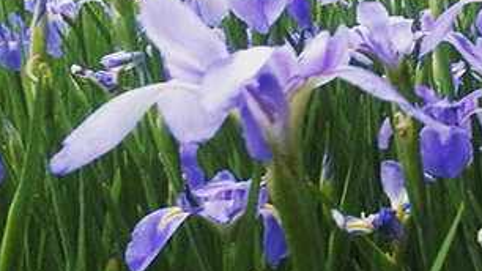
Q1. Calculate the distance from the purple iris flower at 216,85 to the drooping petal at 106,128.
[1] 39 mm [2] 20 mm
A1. 1

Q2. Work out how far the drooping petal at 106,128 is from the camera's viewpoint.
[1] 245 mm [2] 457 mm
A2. 2

